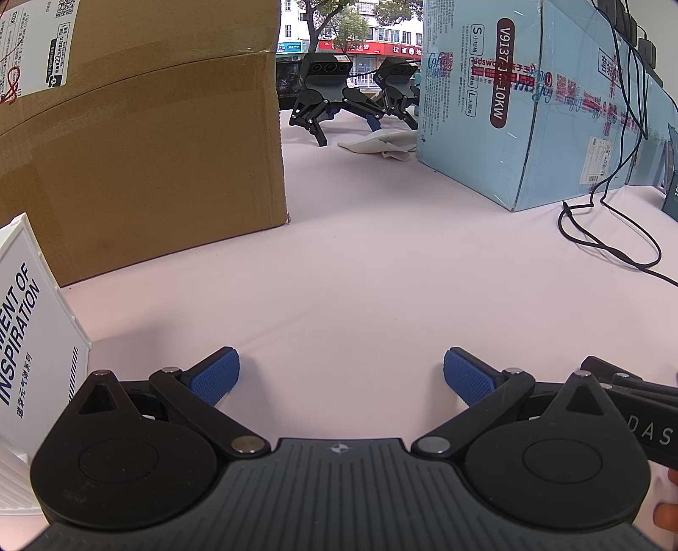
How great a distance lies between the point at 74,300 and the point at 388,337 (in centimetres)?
23.6

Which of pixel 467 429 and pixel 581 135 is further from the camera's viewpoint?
pixel 581 135

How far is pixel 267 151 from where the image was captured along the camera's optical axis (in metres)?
0.214

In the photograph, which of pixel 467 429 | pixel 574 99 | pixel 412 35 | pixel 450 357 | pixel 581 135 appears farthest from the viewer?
pixel 412 35

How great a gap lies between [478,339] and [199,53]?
244mm

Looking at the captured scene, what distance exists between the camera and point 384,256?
0.227 meters

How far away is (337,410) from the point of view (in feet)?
0.436

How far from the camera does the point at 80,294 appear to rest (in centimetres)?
19.0

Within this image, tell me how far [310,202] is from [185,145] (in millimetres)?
139

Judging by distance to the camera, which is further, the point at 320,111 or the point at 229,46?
the point at 320,111

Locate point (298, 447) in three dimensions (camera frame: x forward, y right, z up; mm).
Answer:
(61, -9, -37)

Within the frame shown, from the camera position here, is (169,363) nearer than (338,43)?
Yes

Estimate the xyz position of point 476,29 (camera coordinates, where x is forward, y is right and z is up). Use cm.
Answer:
(23.0, 14.1, 25.6)

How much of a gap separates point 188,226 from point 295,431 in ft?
0.576

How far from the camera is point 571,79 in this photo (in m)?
0.224

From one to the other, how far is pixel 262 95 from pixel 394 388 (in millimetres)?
197

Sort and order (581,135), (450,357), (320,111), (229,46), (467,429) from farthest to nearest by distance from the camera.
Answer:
(320,111) > (581,135) > (229,46) > (450,357) > (467,429)

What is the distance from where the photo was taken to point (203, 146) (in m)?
0.191

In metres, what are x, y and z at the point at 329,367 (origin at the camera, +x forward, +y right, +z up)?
(0.152, -0.005, -0.045)

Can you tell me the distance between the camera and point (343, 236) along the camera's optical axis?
0.251m

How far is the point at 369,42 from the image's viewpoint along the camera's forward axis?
3140 millimetres

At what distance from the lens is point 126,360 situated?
0.147m

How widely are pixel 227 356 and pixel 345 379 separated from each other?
0.184 ft
